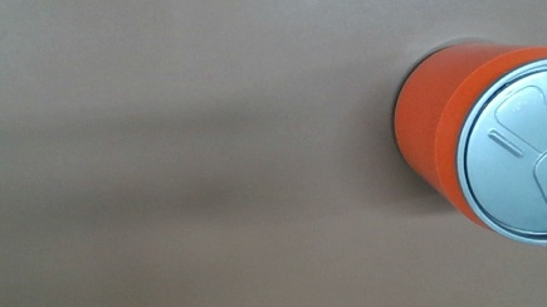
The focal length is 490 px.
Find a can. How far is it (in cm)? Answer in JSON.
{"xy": [531, 137], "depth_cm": 41.2}
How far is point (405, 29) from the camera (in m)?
0.592
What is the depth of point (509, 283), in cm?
65.7
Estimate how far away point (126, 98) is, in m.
0.623
